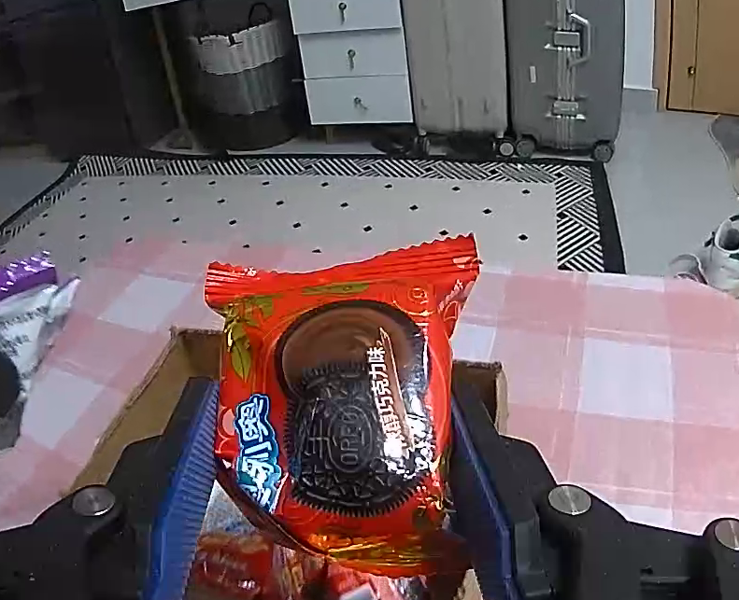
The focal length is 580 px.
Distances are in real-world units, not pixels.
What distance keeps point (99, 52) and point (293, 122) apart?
2.961 feet

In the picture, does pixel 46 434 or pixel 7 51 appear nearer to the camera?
pixel 46 434

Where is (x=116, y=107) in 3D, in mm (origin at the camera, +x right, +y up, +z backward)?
(-1097, 826, -2222)

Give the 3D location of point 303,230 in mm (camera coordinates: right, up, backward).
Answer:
(-197, 206, -1702)

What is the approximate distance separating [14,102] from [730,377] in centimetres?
317.2

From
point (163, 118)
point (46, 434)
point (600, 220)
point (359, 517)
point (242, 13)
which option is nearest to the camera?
point (359, 517)

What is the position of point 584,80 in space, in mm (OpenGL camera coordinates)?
(727, 712, -1719)

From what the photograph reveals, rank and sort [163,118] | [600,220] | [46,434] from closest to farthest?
[46,434]
[600,220]
[163,118]

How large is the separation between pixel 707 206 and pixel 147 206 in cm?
190.1

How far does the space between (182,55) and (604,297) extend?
83.95 inches

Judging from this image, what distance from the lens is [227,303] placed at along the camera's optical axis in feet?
0.416

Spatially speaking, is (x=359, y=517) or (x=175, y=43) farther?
(x=175, y=43)

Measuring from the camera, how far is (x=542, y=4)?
1.590 metres

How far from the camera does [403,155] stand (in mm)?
2008

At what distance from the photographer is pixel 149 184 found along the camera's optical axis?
6.883 ft

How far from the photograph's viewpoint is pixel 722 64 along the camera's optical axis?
76.53 inches

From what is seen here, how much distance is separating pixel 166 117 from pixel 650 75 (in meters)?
2.147

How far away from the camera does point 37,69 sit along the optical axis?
2211mm

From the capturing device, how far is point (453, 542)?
9.7 centimetres

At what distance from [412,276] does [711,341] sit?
17.85 inches

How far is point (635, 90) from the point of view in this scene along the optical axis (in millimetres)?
2138

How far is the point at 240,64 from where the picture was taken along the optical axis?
201.0 cm

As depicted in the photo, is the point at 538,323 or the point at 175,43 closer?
the point at 538,323
